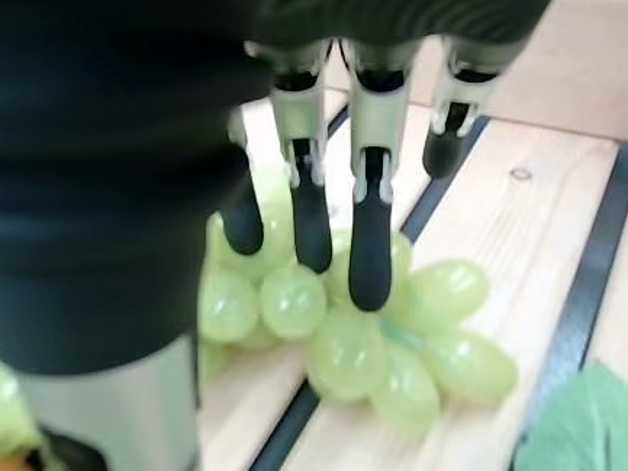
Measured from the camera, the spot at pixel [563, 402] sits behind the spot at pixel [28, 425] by 3.5 cm.
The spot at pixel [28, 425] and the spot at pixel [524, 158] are 24.1 cm apart.
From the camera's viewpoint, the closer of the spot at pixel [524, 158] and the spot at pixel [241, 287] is the spot at pixel [241, 287].
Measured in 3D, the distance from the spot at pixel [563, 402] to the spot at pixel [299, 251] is 10.2 cm.
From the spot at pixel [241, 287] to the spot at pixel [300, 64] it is 7.1 cm.
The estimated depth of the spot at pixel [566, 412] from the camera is 14.6 cm.
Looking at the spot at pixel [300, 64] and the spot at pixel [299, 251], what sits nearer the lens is the spot at pixel [300, 64].
